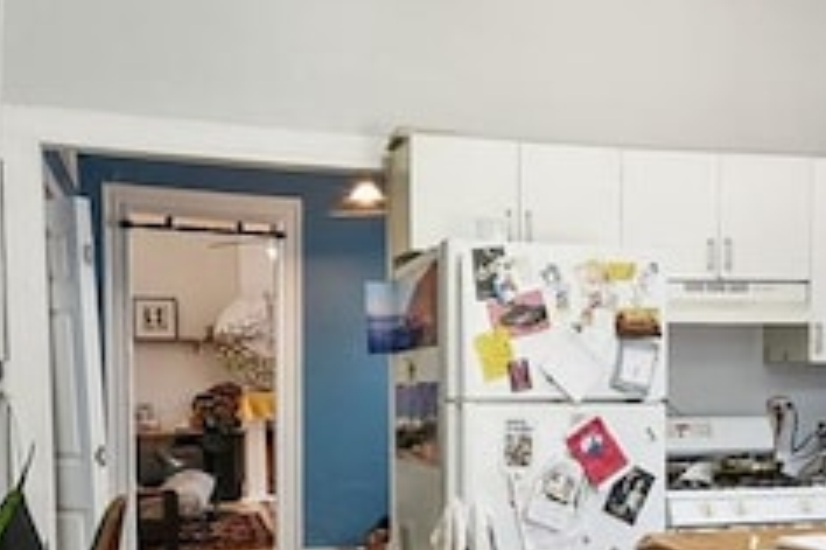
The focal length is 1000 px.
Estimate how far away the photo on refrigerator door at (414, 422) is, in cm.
320.9
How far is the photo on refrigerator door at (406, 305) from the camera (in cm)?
331.5
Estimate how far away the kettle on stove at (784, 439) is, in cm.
406.6
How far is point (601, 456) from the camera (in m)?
3.00
